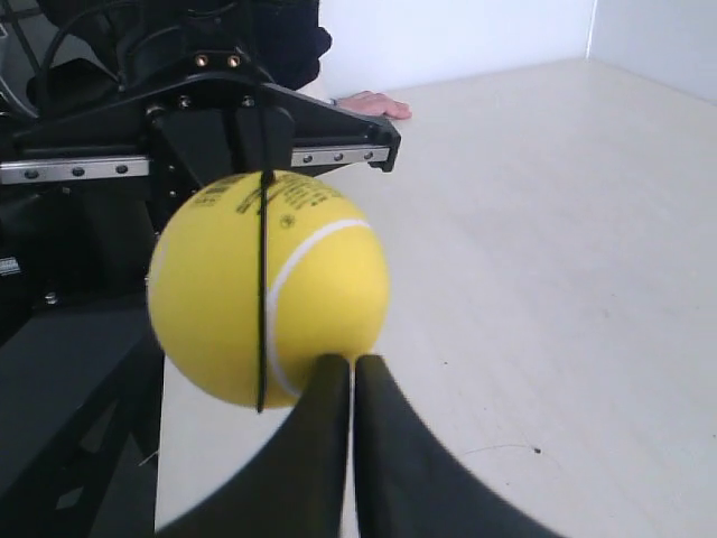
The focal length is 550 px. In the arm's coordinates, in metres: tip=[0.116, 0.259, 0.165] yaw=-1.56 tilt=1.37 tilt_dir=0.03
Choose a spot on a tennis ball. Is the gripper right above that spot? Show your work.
Tennis ball: pixel (269, 303)
Where the gripper would land: (354, 391)
Offset right in the image ≈ -0.016 m
Offset up in the image ≈ 0.004 m
Image right, in the arm's axes = (cos(yaw), sin(yaw)) = (cos(-1.56), sin(-1.56)) = (0.011, -1.000)
Image up, in the arm's axes = (-sin(yaw), cos(yaw)) = (1.000, 0.011)
Move = offset right · image right + offset up · image up = -0.016 · (0.011, -1.000) + 0.004 · (1.000, 0.011) = (0.004, 0.016) m
New position = tip + move = (0.116, 0.259) + (0.004, 0.016) = (0.120, 0.275) m
Distance to move = √(0.004² + 0.016²) = 0.016 m
Lined up (within 0.02 m)? 0.016 < 0.02, so yes
